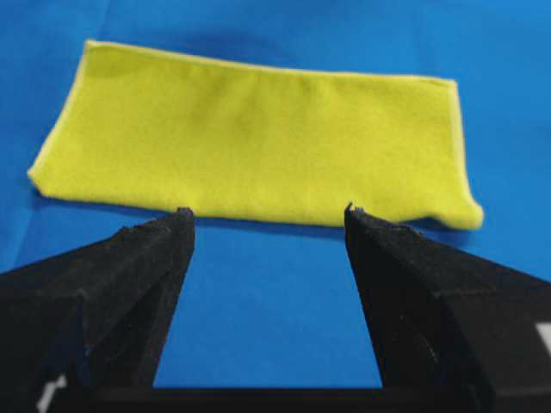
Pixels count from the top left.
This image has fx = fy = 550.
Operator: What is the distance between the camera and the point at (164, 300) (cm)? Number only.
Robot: 13.9
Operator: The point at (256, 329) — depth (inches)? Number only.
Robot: 12.8
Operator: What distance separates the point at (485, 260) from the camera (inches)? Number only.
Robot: 4.4
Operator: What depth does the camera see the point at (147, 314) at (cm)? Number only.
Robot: 13.5
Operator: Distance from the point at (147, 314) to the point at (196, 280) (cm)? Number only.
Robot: 20.6
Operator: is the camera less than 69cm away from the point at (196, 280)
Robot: Yes
